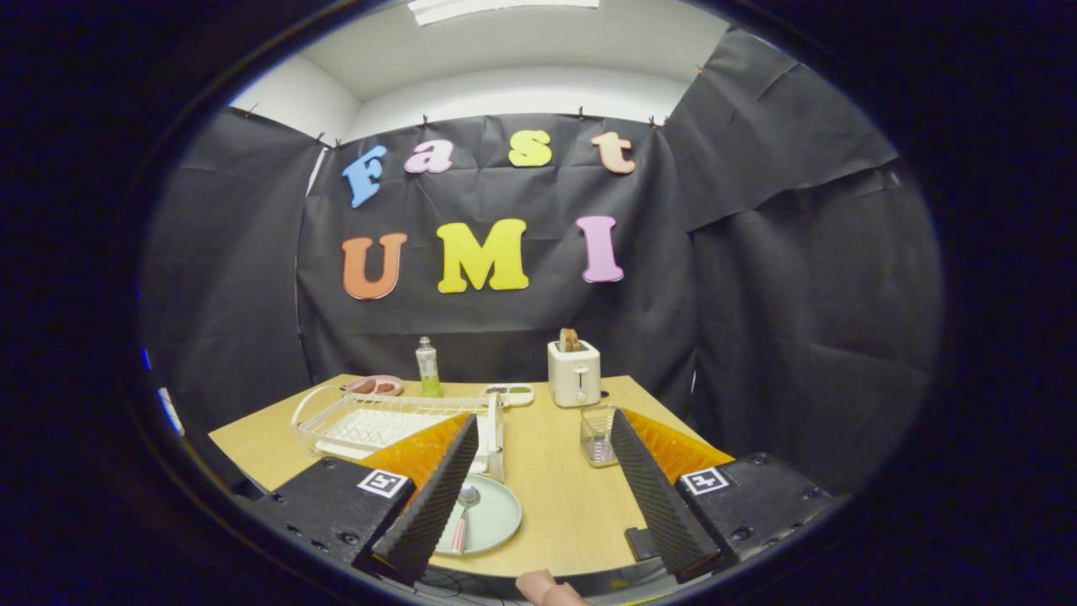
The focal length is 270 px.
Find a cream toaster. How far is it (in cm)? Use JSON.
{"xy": [574, 373], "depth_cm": 67.6}
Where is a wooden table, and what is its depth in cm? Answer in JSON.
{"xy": [563, 497], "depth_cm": 31.1}
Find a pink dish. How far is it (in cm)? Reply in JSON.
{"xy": [382, 385], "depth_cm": 74.7}
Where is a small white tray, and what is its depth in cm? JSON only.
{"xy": [510, 394], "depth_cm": 76.1}
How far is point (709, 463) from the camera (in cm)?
7.3
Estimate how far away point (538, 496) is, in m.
0.314
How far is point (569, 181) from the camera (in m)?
1.038
